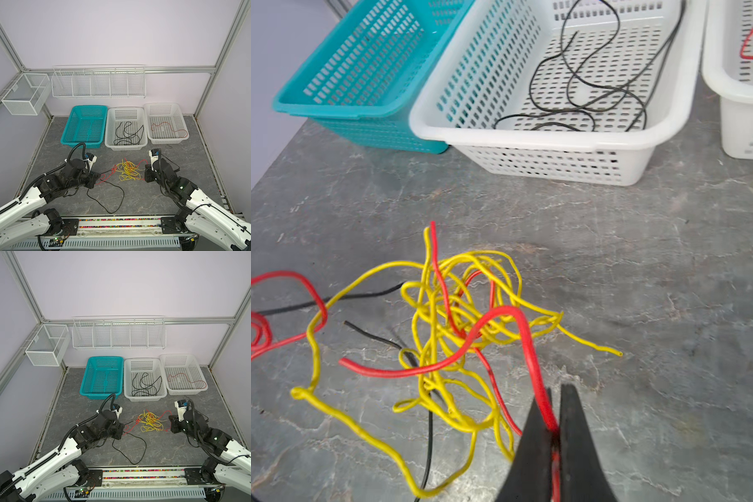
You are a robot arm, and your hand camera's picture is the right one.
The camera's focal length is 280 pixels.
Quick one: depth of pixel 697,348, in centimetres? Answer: Around 20.6 centimetres
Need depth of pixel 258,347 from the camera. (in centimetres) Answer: Around 40.1 centimetres
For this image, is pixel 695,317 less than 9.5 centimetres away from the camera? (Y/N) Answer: N
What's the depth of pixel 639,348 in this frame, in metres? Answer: Around 0.225 metres
